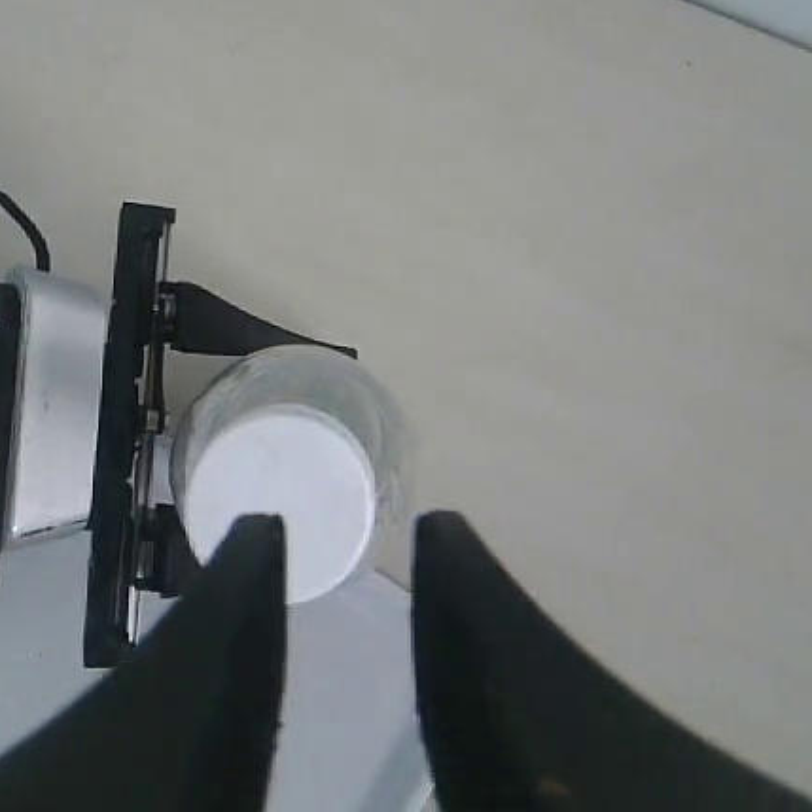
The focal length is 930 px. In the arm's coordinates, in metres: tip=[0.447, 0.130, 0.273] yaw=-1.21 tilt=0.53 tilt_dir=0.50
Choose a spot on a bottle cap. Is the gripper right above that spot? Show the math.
Bottle cap: at (281, 493)
Spot straight below the gripper: (368, 556)
Offset right in the image ≈ -0.017 m
Offset up in the image ≈ 0.012 m
Image right, in the arm's axes = (cos(yaw), sin(yaw)) = (cos(-1.21), sin(-1.21)) = (0.353, -0.936)
Image up, in the arm's axes = (-sin(yaw), cos(yaw)) = (0.936, 0.353)
Move = offset right · image right + offset up · image up = -0.017 · (0.353, -0.936) + 0.012 · (0.936, 0.353) = (0.005, 0.020) m
New position = tip + move = (0.447, 0.130) + (0.005, 0.020) = (0.452, 0.150) m
Length of the move = √(0.005² + 0.020²) = 0.021 m
Lined up (within 0.02 m)? 0.021 ≥ 0.02, so no
